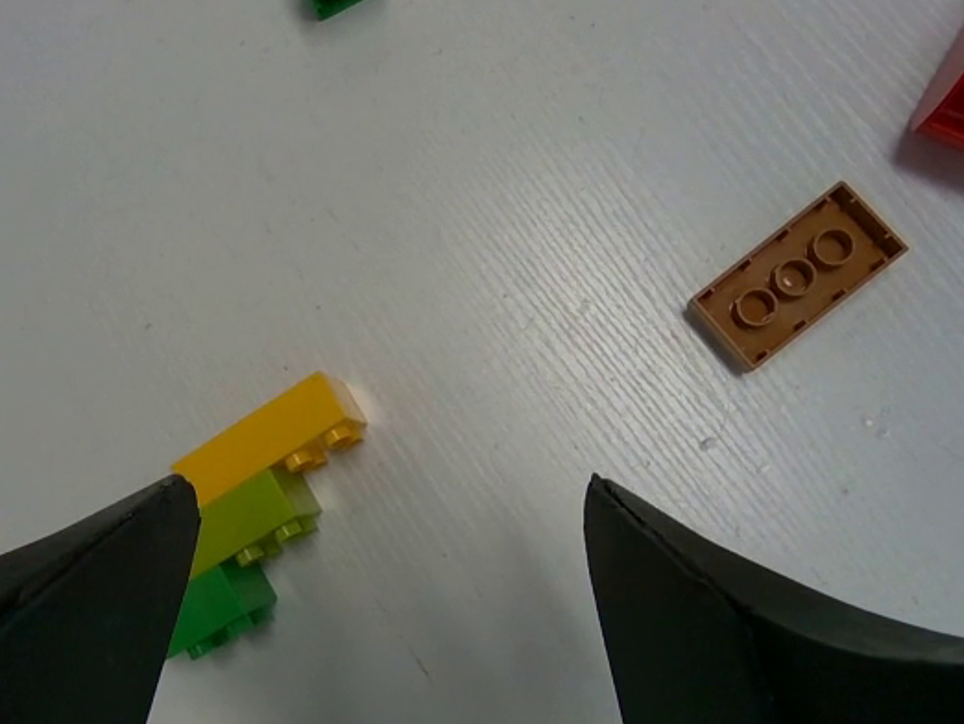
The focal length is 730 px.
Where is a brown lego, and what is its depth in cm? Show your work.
Pixel: (765, 301)
Endpoints: (717, 338), (876, 214)
Size in the image = sqrt((876 - 717)^2 + (338 - 214)^2) = 202 px
True size: about 6.5 cm
Depth = focal length * true size / size in the image = 730 * 6.5 / 202 = 23.5 cm
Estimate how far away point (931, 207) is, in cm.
24.5
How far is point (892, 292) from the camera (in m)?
0.245
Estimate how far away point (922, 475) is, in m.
0.239
